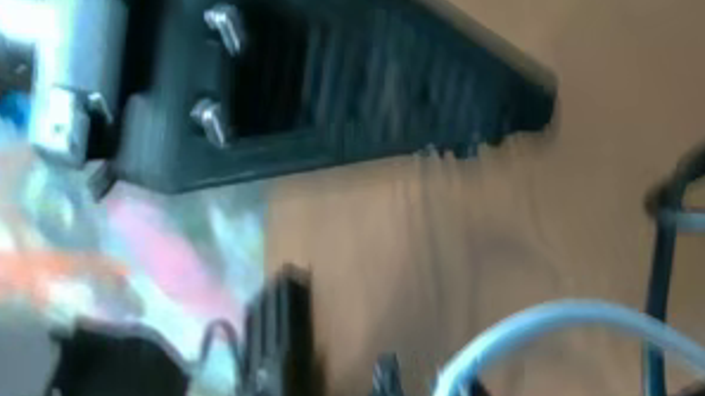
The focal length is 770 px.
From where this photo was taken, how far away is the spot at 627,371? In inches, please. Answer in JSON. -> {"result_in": 13.1}
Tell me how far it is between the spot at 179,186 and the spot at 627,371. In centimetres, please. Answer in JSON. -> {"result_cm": 23.8}
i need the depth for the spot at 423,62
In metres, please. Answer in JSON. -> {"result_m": 0.153}
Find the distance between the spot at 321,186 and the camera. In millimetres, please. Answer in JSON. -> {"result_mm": 738}
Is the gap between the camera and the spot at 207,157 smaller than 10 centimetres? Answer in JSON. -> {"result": false}
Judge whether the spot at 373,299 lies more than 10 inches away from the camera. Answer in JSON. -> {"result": true}
